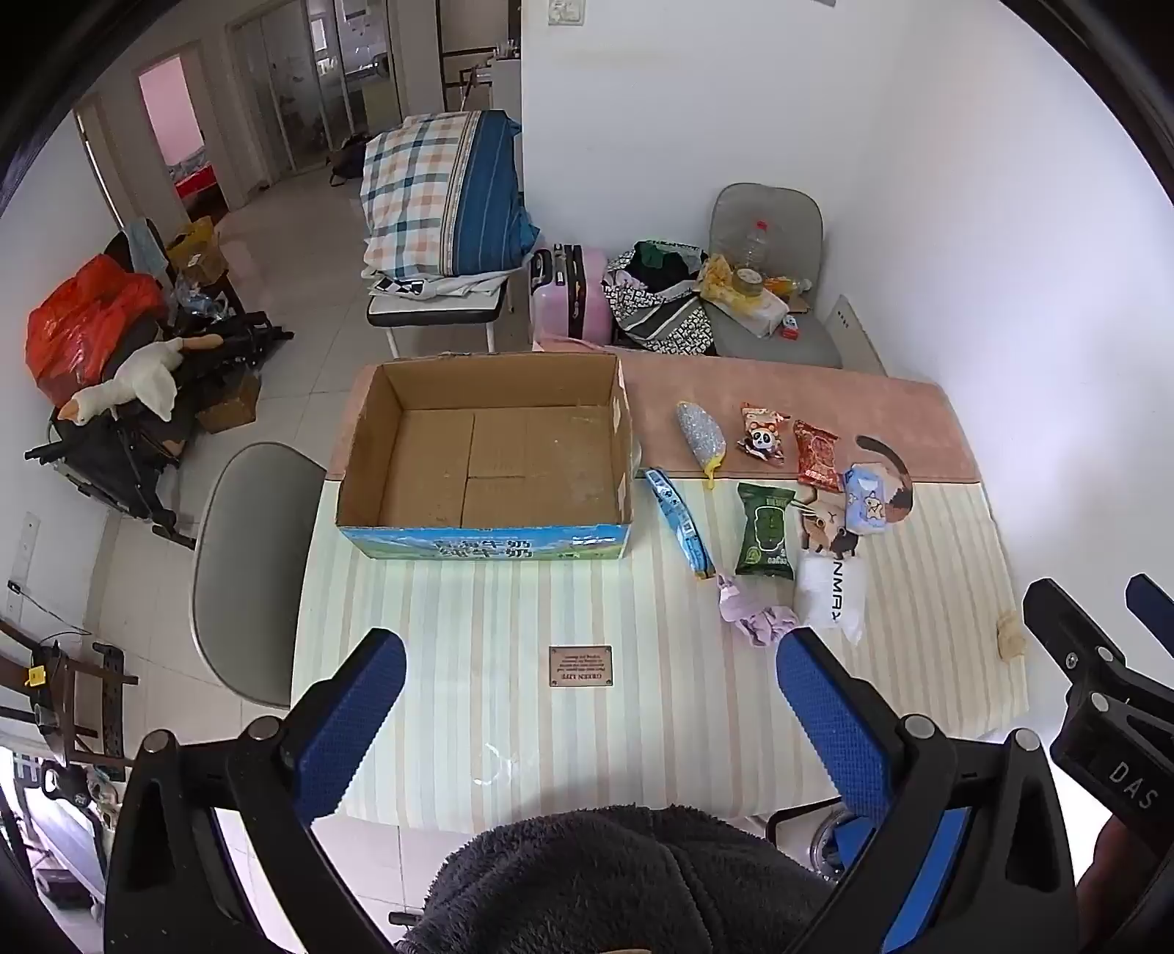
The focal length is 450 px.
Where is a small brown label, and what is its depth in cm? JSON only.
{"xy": [580, 665], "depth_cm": 50.5}
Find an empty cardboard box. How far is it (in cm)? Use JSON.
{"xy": [483, 454], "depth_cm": 61.9}
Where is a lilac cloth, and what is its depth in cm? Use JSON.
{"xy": [755, 616], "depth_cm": 50.3}
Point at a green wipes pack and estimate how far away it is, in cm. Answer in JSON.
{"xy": [767, 528], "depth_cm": 55.2}
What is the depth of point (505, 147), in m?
1.036
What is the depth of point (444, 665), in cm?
49.4
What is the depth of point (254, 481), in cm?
49.8
